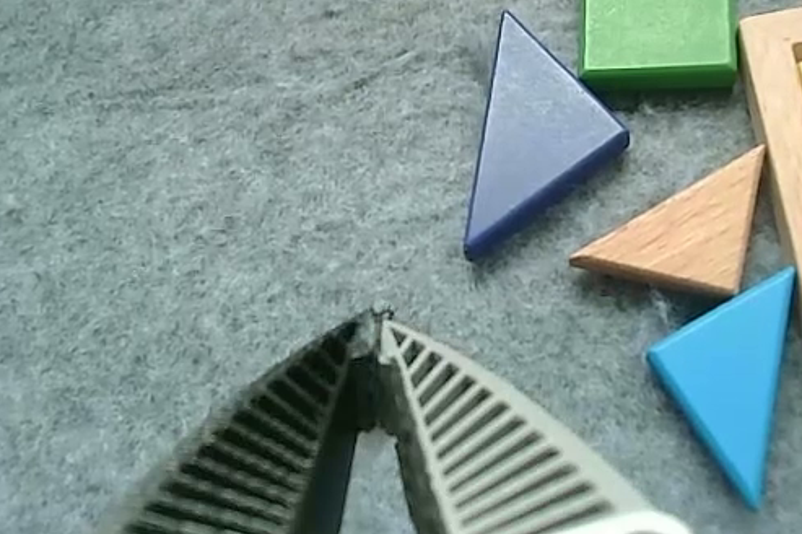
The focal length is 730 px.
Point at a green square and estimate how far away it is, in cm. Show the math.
Pixel: (659, 17)
Opposite edges: (580, 23), (736, 19)
Apparent size = √((736 − 580)² + (23 − 19)²) = 156 px
Real size ≈ 3.4 cm
Distance = focal length × real size / apparent size = 730 × 3.4 / 156 = 15.9 cm
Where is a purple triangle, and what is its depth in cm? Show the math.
Pixel: (537, 137)
Opposite edges: (484, 135), (615, 157)
Apparent size = √((615 − 484)² + (157 − 135)²) = 133 px
Real size ≈ 3.0 cm
Distance = focal length × real size / apparent size = 730 × 3.0 / 133 = 16.5 cm
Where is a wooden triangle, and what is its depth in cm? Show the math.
Pixel: (688, 236)
Opposite edges: (665, 201), (719, 295)
Apparent size = √((719 − 665)² + (295 − 201)²) = 108 px
Real size ≈ 2.2 cm
Distance = focal length × real size / apparent size = 730 × 2.2 / 108 = 14.9 cm
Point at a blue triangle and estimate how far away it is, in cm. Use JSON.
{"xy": [729, 373], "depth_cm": 14.1}
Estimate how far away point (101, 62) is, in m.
0.227
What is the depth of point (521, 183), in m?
0.166
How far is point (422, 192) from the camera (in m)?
0.182
